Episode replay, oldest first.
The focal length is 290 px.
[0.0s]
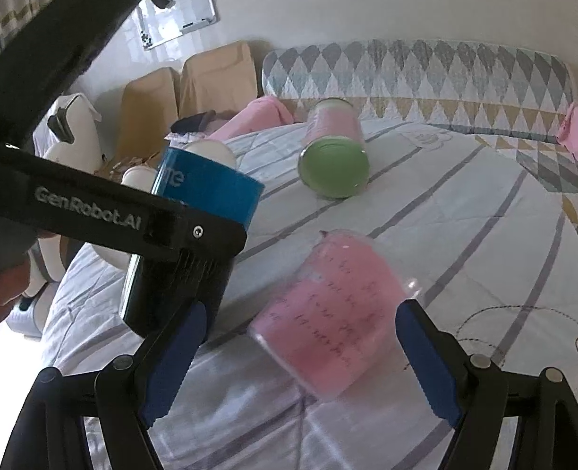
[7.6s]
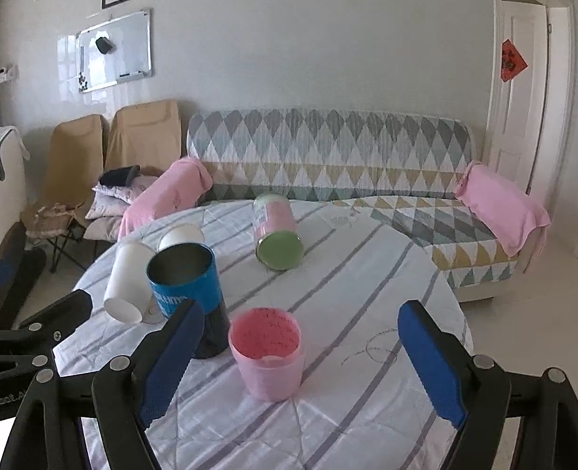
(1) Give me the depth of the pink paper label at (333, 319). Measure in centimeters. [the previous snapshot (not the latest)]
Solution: Its depth is about 11.5 centimeters.
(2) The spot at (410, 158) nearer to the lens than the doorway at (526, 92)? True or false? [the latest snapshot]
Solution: True.
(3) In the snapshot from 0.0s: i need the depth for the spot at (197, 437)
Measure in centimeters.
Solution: Depth: 12.3 centimeters.
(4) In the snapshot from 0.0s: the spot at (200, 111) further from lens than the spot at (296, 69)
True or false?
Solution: True.
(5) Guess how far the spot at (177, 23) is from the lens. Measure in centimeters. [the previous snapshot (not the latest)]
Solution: Approximately 127.7 centimeters.
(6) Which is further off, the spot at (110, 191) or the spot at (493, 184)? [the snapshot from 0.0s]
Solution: Looks like the spot at (493, 184).
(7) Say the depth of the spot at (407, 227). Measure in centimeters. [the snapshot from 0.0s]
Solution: I'd estimate 21.7 centimeters.
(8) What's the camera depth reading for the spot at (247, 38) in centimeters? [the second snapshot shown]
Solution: The camera is 127.1 centimeters from the spot at (247, 38).
